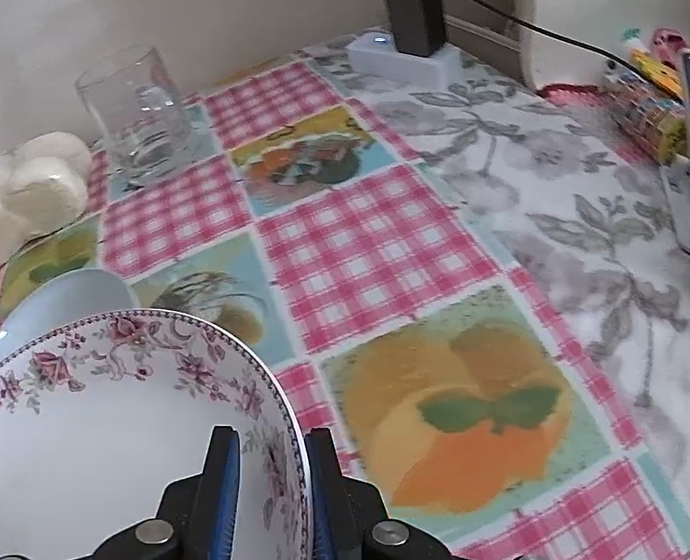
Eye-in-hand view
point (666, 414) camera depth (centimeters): 19.7
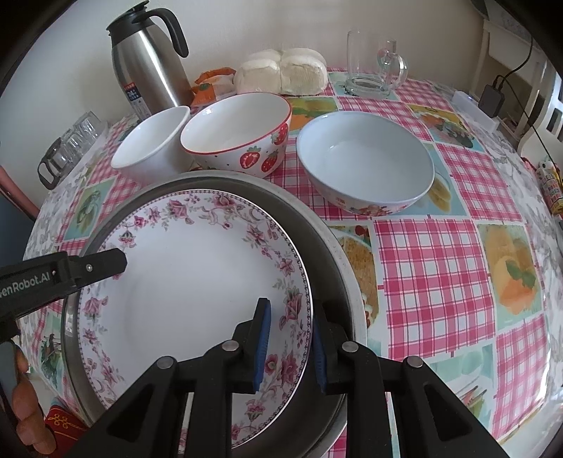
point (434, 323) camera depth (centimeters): 13.6
